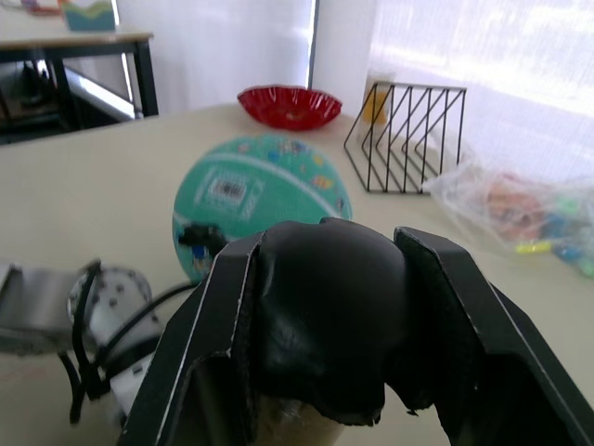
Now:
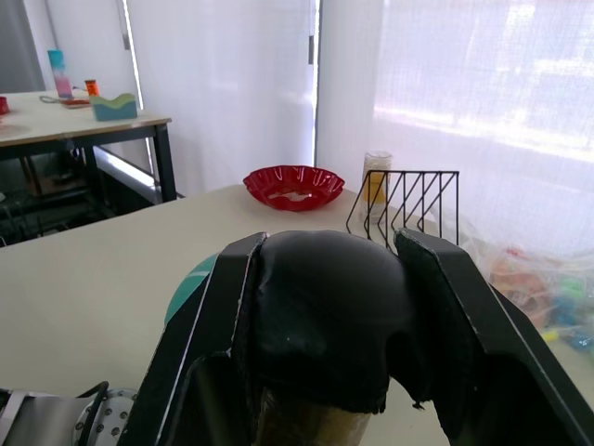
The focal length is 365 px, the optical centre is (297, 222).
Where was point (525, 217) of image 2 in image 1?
[522, 145]
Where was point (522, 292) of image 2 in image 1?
[518, 210]
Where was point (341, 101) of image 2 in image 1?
[341, 17]
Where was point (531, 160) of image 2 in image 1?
[537, 84]
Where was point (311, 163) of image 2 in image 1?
[306, 86]
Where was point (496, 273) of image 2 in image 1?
[493, 193]
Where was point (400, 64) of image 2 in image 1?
out of view
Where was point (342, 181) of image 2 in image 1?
[340, 104]
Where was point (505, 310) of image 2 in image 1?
on the gripper
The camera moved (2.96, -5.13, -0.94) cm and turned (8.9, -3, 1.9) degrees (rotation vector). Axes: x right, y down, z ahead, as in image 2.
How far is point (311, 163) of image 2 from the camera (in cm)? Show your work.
Match in image 1: (306, 86)
Lens distortion: small
Without the rotation = (306, 86) rotated by (-8.9, 3, -1.9) degrees = (321, 147)
Shift in y = 147 − 163 = -16 px
Pixels from centre = 147 − 222 = -75 px
Depth = (focal length × move down − pixels from centre × move ahead) / shift = (365 × (-5.13) − (-75) × (-0.94)) / (-16) = (-1872.45 − 70.5) / (-16) = -1942.95 / (-16) = 121.4 cm
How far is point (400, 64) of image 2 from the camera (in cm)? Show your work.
Match in image 1: out of view, so can't triangulate
Depth by eye ≈ 87.2 cm
